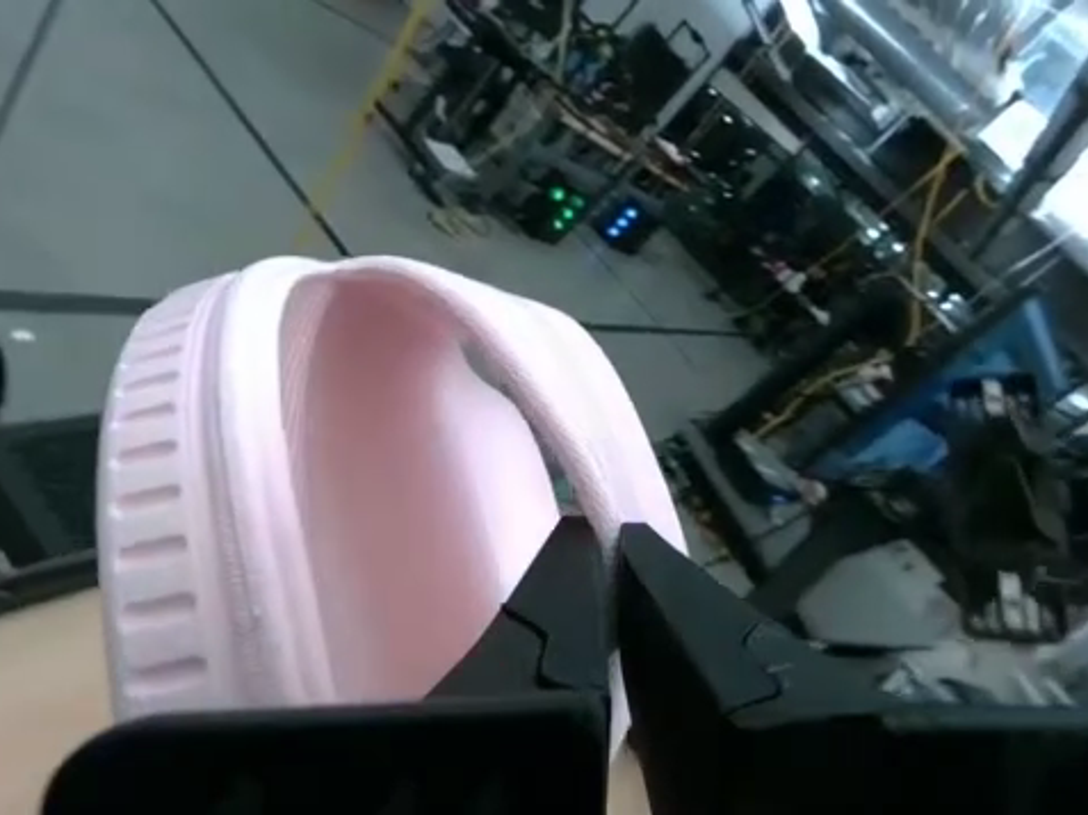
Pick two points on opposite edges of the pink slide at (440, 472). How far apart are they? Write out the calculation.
Physical size: about 8.1 cm
Edges: (98, 495), (653, 459)
Size in the image = sqrt((653 - 98)^2 + (495 - 459)^2) = 556 px
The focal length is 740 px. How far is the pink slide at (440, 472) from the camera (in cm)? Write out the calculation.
Distance = focal length * physical size / size in the image = 740 * 8.1 / 556 = 10.8 cm
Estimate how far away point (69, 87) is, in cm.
246.3
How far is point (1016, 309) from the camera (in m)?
1.045
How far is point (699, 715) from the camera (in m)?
0.066
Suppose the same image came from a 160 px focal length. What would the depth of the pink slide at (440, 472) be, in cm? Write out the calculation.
Distance = focal length * physical size / size in the image = 160 * 8.1 / 556 = 2.3 cm
